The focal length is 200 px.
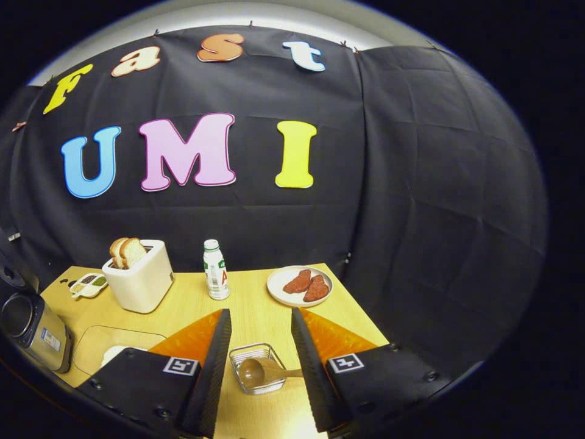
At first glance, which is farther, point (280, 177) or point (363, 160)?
point (363, 160)

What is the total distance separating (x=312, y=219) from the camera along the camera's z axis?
0.87m

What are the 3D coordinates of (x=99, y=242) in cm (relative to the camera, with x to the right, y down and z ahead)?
(-80.0, 10.9, 51.8)

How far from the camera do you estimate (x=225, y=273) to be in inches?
19.82

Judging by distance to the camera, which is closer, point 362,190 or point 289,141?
point 289,141

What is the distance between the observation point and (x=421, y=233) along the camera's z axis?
708 millimetres

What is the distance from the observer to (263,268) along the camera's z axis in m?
0.84

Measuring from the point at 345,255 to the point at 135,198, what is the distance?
40.77 inches

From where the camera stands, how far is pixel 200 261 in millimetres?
729

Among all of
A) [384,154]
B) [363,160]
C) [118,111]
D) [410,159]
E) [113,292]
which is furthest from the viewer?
[363,160]

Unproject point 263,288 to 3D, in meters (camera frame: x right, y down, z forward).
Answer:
(-0.086, 0.247, 0.584)

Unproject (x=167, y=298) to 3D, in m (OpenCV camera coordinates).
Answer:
(-0.369, 0.275, 0.460)

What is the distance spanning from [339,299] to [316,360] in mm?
499

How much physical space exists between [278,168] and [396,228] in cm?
59.1

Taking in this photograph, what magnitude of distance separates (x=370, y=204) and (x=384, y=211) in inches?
3.45

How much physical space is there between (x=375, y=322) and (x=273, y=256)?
685 millimetres

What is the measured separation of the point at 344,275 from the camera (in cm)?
102.5

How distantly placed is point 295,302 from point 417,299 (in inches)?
24.28

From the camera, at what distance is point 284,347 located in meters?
0.35

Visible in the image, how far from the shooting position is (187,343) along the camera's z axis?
77 mm

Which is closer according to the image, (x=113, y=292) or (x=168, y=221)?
(x=113, y=292)

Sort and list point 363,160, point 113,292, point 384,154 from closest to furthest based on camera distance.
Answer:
point 113,292 < point 384,154 < point 363,160

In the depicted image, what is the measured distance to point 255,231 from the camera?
2.581 ft
